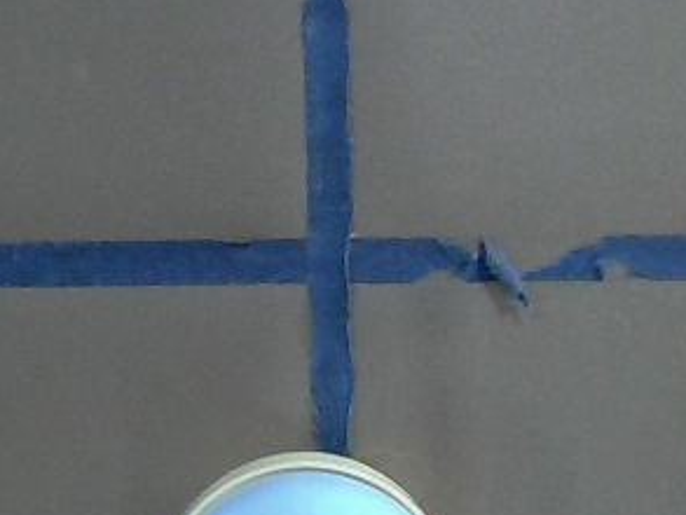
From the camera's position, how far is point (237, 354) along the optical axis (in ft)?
0.76

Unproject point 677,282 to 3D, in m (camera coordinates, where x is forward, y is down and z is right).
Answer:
(0.240, 0.006, 0.071)

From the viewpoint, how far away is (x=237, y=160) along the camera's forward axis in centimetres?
23.4

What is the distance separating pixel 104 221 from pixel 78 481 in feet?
0.18

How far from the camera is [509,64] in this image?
0.24 meters

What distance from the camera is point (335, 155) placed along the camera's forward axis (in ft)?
0.77

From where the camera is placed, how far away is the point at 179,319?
0.756 feet

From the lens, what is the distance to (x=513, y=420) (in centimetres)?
23.5

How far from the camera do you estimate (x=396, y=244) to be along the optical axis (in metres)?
0.23

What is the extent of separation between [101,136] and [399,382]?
0.08 meters

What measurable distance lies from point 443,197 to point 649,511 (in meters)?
0.08

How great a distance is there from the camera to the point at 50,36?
0.23 metres

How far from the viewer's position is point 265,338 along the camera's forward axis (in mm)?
232

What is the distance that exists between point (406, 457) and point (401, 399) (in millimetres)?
13

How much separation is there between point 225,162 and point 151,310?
36 mm

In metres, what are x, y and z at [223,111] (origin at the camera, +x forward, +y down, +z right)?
(0.234, -0.032, -0.026)

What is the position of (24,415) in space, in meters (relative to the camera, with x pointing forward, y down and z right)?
(0.226, 0.034, -0.068)
